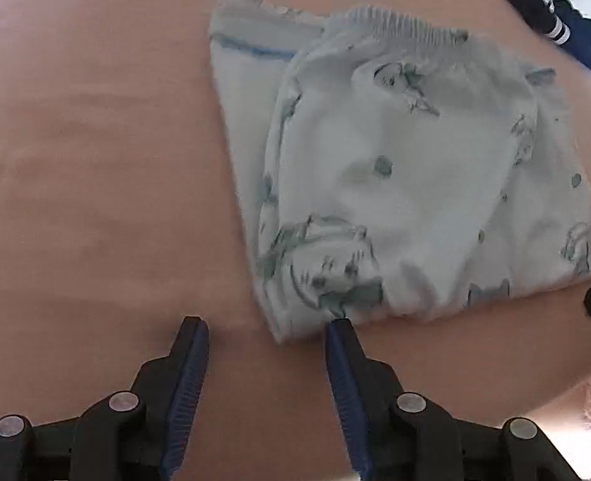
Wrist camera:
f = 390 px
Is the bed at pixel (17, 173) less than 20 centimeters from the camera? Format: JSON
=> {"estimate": true}
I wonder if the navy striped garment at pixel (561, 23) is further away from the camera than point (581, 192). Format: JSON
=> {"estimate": true}
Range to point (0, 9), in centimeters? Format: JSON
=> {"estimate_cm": 15.0}
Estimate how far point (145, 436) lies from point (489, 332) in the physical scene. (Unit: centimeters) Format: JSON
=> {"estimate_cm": 15.6}
